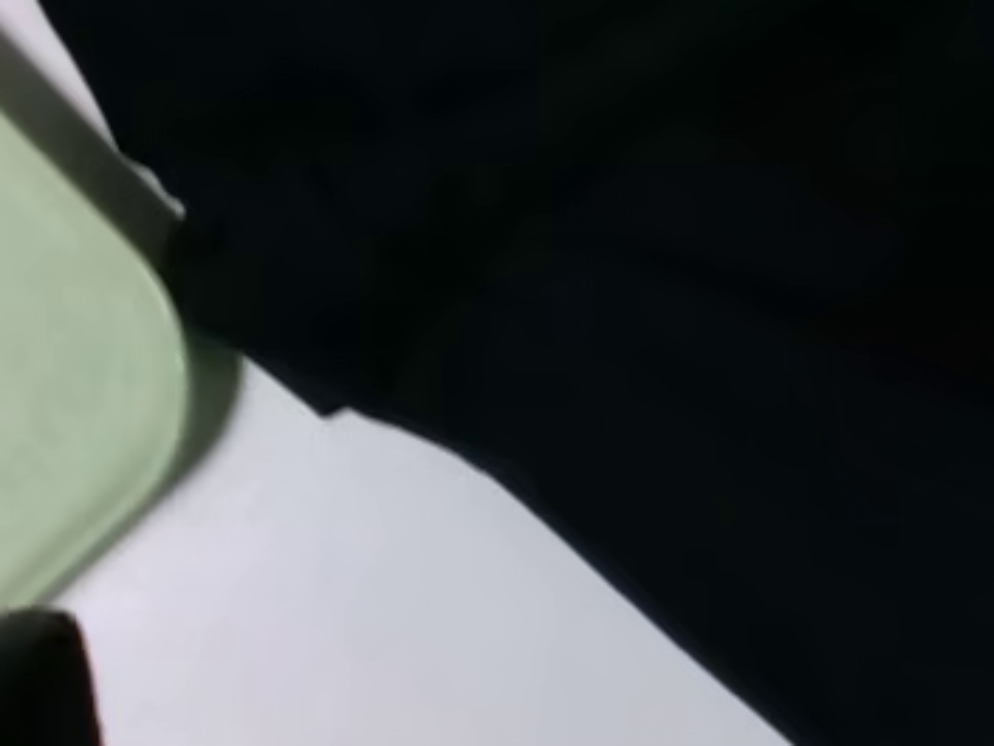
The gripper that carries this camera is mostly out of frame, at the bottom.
The side-to-side move that centers the gripper on the dark cloth seen at [969, 247] is 4 cm to the right.
The forward distance from the fingertips along the gripper's axis to the dark cloth seen at [969, 247] is 20 cm.
